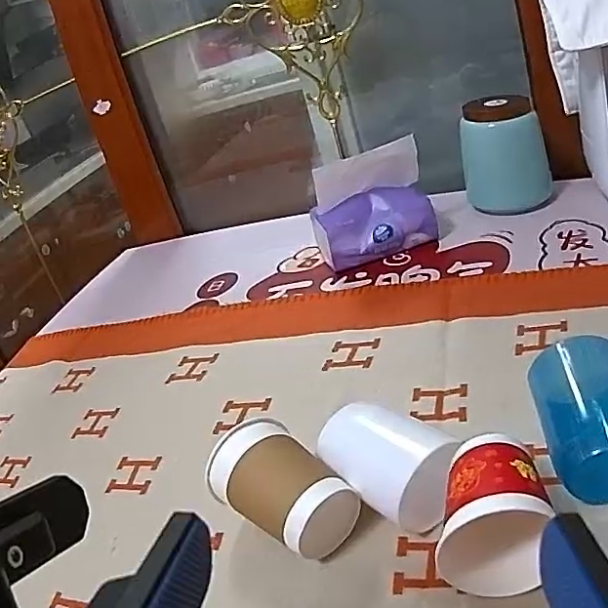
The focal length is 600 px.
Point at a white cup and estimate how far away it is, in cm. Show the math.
Pixel: (388, 460)
Edge pixels: (369, 506), (406, 416)
Apparent span = √((406 - 369)² + (506 - 416)²) = 97 px
Real span ≈ 6.1 cm
Depth = focal length · real span / apparent span = 600 · 6.1 / 97 = 37.7 cm
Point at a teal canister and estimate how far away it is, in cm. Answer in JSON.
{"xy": [505, 150], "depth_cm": 67.2}
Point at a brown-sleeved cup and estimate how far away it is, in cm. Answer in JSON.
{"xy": [282, 489], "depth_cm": 35.2}
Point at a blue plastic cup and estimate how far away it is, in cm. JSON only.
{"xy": [597, 421], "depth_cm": 33.7}
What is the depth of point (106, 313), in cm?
77.0
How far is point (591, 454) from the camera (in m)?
0.33
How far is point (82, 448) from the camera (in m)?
0.53
